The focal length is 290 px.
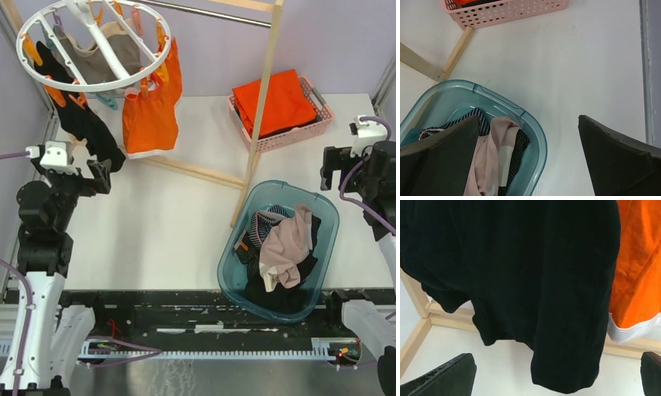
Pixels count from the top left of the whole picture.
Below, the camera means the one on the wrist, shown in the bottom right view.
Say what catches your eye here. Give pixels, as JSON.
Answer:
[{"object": "black underwear", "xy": [526, 261]}]

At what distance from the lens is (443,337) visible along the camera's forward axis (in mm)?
518

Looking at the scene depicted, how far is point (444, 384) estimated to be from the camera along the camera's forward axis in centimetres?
11.1

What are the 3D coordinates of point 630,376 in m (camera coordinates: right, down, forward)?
(0.162, 0.128, 0.448)

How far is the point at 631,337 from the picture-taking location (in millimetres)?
258

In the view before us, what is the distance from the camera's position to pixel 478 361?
1.583 ft

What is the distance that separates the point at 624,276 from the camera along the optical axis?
0.225 m

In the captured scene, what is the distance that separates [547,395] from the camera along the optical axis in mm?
435

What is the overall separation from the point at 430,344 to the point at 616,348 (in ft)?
1.042

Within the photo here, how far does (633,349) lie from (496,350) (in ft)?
0.755

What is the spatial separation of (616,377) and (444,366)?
381mm

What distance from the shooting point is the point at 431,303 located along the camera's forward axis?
532 mm

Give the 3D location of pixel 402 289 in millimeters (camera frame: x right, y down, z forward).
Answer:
(-252, -15, 605)

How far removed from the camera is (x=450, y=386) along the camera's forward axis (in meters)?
0.117
